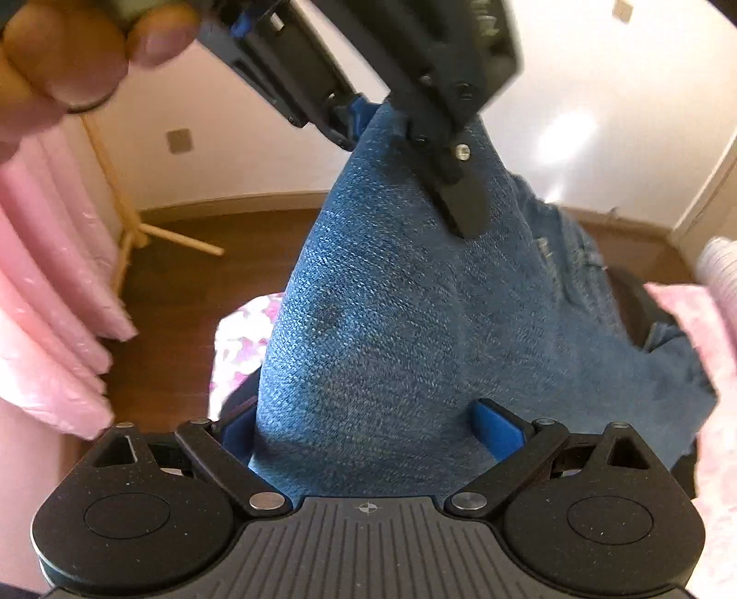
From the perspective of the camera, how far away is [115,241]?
34.25 inches

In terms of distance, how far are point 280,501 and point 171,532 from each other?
2.2cm

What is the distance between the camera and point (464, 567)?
4.2 cm

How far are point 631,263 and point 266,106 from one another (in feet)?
5.721

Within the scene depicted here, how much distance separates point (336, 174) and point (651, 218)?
1808 millimetres

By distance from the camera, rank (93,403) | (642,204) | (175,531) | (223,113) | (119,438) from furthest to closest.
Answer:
(642,204) → (223,113) → (93,403) → (119,438) → (175,531)

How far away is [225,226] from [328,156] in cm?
43.0

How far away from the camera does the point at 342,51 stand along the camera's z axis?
75.8cm

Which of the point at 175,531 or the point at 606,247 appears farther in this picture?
the point at 606,247

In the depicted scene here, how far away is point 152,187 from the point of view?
3.307ft

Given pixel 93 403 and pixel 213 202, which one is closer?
pixel 93 403

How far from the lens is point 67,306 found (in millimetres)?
611

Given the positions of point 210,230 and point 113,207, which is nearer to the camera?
point 113,207

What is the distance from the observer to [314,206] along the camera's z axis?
47.68 inches

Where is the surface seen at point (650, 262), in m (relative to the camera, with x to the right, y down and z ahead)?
(1.563, -0.330, 1.371)

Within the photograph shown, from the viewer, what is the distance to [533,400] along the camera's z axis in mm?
150

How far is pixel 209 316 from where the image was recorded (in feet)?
3.047

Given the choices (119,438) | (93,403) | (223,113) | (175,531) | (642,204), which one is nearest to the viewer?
(175,531)

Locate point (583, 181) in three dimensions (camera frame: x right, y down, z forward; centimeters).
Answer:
(98.1, -62.8, 121.5)

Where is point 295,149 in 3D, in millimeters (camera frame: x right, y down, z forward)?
(-218, -568, 1017)

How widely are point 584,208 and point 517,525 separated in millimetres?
1766

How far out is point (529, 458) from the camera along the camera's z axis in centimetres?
7.2

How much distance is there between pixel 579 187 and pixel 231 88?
143.4cm
